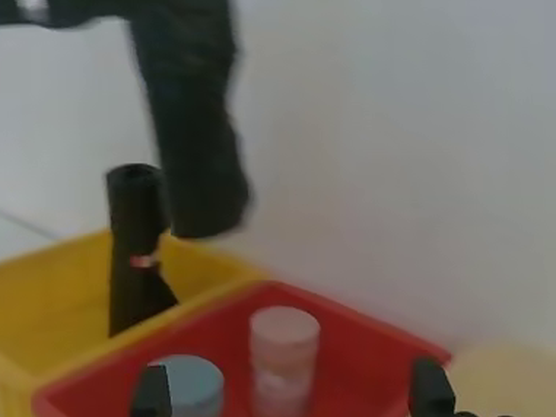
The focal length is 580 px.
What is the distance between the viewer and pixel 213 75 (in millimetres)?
295

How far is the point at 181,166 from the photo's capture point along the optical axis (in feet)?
1.014

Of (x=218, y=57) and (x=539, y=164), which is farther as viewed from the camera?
(x=539, y=164)

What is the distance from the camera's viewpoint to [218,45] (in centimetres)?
29.2

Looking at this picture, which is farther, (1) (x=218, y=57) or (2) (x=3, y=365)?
(2) (x=3, y=365)

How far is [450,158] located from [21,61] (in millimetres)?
506

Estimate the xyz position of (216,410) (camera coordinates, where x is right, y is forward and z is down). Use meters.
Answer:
(-0.037, 0.333, 0.121)

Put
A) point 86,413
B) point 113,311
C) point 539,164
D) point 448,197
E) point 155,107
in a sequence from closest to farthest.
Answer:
point 155,107, point 86,413, point 539,164, point 448,197, point 113,311

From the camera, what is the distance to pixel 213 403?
0.328 meters

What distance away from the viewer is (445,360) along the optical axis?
1.350ft

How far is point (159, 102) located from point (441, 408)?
0.208m

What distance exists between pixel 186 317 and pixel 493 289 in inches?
9.19

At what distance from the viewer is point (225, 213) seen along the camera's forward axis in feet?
1.064

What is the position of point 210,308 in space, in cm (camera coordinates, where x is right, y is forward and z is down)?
(-5.3, 44.8, 7.9)

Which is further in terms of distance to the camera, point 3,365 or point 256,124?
point 256,124

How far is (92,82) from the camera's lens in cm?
61.4

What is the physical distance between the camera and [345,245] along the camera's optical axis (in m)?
0.493

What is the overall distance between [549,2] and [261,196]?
271 millimetres

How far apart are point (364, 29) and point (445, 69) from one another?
2.73 inches

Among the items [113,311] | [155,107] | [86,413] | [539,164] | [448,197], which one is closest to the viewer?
[155,107]

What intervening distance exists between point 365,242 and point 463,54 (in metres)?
0.164

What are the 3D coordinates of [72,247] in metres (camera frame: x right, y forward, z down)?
(-0.196, 0.541, 0.037)

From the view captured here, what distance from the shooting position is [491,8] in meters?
0.384
